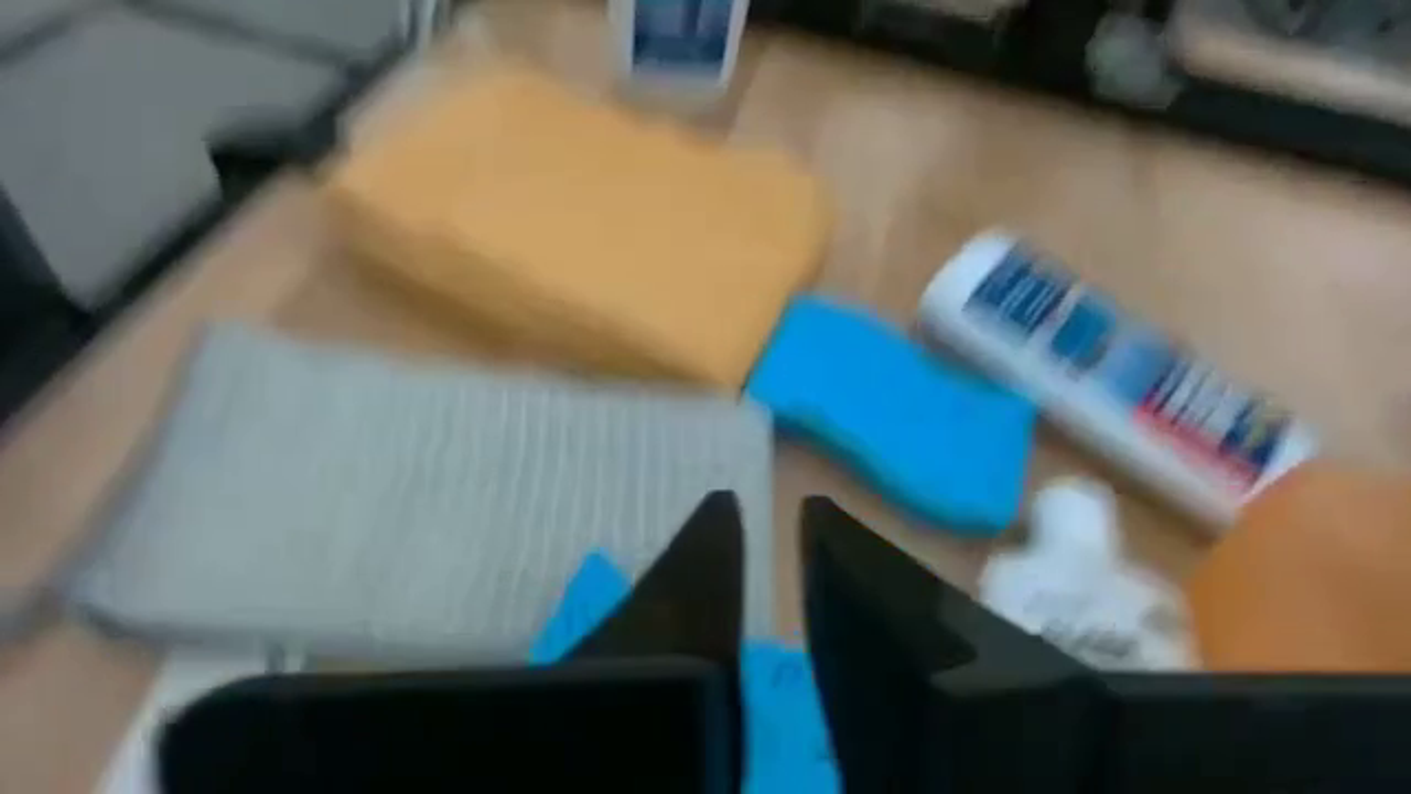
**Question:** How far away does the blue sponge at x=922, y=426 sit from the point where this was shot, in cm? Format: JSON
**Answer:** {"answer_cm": 24.0}

